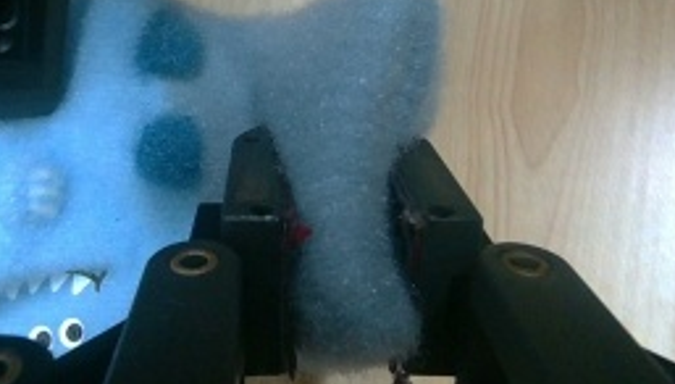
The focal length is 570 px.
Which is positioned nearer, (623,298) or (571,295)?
(571,295)

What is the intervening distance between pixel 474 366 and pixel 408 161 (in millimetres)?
32

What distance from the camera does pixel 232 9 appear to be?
0.265 m

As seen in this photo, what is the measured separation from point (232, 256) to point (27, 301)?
5.9 cm

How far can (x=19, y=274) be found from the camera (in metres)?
0.099

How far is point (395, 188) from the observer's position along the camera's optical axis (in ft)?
0.282

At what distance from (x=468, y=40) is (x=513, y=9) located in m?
0.022

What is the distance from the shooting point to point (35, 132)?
0.099 meters

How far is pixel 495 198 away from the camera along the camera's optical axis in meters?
0.220

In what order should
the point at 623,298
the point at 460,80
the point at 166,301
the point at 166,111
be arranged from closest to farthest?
the point at 166,301, the point at 166,111, the point at 623,298, the point at 460,80

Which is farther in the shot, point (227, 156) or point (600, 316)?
point (227, 156)

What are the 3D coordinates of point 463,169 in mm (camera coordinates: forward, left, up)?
(225, -47, 9)

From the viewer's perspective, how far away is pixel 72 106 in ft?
0.338

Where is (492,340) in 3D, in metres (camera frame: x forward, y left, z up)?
(0.068, -0.017, -0.017)

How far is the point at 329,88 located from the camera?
9.1cm

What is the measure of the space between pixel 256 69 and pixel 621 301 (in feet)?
0.527

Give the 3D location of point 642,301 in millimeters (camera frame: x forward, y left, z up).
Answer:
(203, -100, -36)

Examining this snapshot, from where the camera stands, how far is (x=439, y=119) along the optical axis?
232 millimetres

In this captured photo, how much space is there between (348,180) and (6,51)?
5.8 centimetres

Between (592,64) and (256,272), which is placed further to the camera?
(592,64)

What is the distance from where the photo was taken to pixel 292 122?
0.300 feet

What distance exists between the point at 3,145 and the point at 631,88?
209mm

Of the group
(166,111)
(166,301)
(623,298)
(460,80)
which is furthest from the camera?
(460,80)
